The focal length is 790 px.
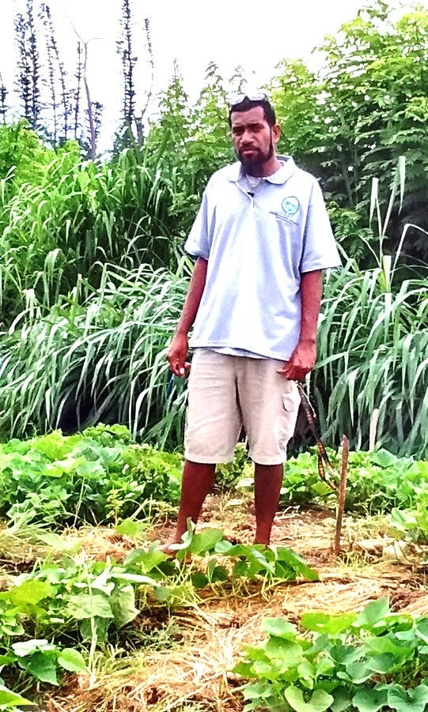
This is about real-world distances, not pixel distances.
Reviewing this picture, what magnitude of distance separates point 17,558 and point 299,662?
1.22 m

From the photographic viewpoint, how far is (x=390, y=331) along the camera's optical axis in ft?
12.9

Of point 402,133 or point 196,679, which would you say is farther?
point 402,133

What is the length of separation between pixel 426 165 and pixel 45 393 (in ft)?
8.27

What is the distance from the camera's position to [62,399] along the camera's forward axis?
4289mm

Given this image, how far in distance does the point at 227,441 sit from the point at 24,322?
3206 millimetres

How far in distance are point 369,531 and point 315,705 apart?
1337mm

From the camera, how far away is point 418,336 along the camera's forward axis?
372cm

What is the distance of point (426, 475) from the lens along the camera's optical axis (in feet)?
9.02

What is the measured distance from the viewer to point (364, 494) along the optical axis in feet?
9.72

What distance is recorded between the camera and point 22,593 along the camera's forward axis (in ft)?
5.67

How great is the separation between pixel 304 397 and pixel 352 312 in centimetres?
150

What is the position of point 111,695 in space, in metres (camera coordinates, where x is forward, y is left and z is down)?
(1.61, 0.21, 0.70)

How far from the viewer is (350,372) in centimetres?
367

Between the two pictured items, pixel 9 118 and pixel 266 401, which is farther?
pixel 9 118

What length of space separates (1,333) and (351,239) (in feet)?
7.56

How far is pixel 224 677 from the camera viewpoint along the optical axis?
1.65m

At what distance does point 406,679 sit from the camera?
1497mm

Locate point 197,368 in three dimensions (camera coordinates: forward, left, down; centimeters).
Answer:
(246, 5, 4)

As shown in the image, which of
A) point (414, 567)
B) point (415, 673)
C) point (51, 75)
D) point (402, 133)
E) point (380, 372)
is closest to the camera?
point (415, 673)

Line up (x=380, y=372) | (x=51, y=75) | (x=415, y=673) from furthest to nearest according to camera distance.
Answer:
(x=51, y=75), (x=380, y=372), (x=415, y=673)

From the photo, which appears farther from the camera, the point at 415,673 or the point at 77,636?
the point at 77,636

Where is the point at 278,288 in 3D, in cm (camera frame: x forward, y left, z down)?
(234, -19, -20)
